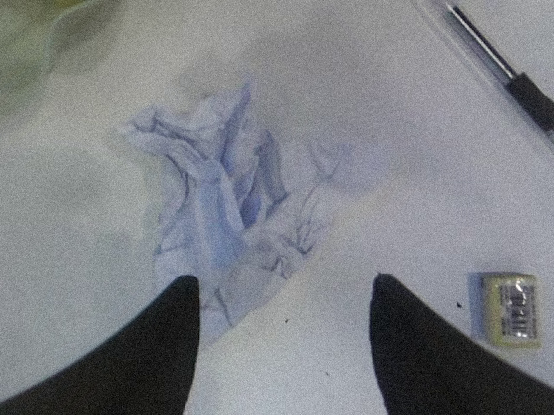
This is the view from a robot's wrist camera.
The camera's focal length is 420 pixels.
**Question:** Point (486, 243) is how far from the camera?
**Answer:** 21.2 centimeters

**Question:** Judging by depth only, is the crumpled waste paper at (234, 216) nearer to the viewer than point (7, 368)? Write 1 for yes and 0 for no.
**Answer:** 1

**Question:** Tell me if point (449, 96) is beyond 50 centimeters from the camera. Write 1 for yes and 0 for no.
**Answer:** 0

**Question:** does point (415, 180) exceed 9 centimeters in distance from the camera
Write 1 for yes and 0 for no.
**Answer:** 1

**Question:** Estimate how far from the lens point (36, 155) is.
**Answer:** 23.0 centimeters

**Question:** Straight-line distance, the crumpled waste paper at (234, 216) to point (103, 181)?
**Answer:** 10.3 centimeters

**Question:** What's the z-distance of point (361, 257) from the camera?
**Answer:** 21.6 centimeters

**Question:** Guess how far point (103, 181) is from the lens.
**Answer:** 22.7 centimeters

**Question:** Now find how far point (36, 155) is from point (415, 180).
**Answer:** 20.0 centimeters

